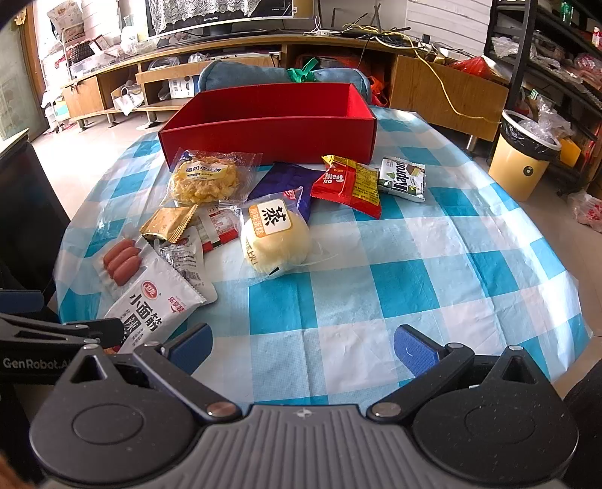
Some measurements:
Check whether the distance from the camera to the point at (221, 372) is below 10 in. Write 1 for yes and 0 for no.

1

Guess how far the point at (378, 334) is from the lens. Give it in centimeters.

That's 21.7 cm.

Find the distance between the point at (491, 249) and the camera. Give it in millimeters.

About 267 mm.

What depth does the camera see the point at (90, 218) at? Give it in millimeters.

Maybe 311 mm.

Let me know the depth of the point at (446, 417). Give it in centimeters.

I'd estimate 4.9 cm.

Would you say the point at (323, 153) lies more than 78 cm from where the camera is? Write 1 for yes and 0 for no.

0

